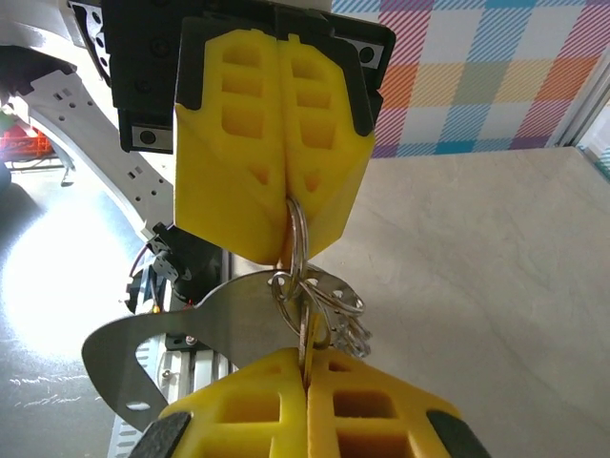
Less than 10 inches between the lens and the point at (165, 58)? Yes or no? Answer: Yes.
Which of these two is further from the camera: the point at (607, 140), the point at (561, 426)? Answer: The point at (607, 140).
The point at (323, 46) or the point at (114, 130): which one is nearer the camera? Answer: The point at (323, 46).
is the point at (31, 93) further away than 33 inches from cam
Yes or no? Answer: No.
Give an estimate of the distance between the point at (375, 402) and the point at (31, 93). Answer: 17.2 inches.
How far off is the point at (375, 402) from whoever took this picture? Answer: 2.8 inches.
